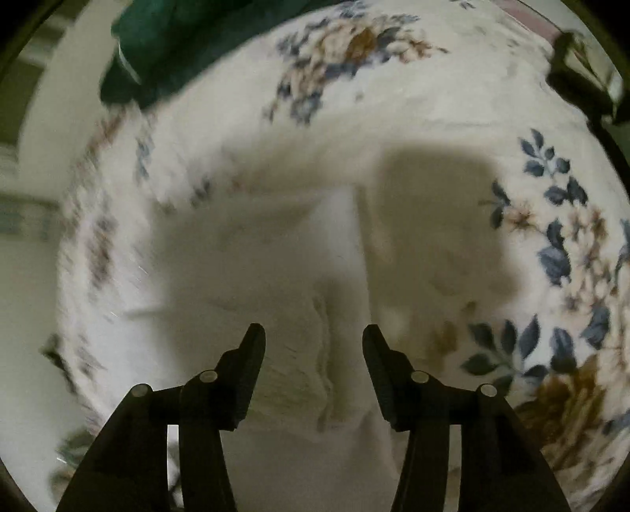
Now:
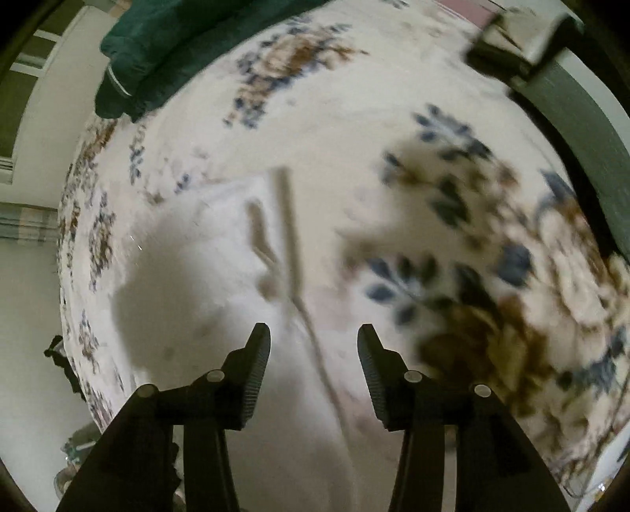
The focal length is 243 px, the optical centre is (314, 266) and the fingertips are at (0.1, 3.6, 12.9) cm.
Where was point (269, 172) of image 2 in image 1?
[330, 184]
